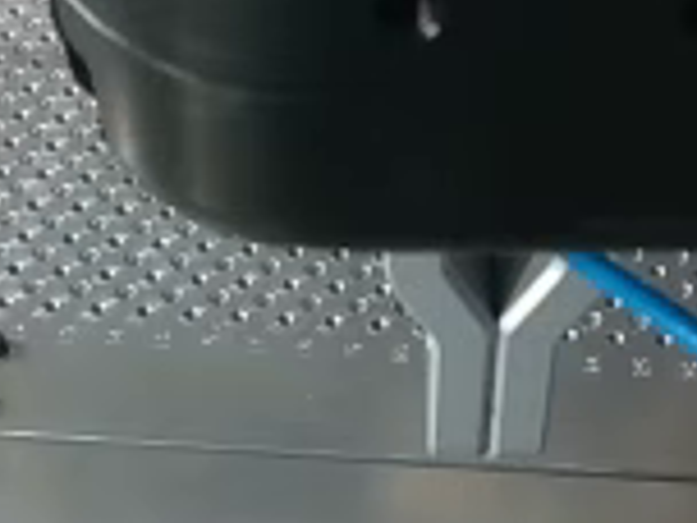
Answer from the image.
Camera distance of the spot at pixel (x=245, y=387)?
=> 56 cm
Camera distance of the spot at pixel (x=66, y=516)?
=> 52 cm
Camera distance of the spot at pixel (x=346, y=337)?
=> 58 cm
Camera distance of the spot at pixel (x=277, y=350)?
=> 58 cm
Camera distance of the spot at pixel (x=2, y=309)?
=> 59 cm
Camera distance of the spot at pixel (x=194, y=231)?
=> 62 cm
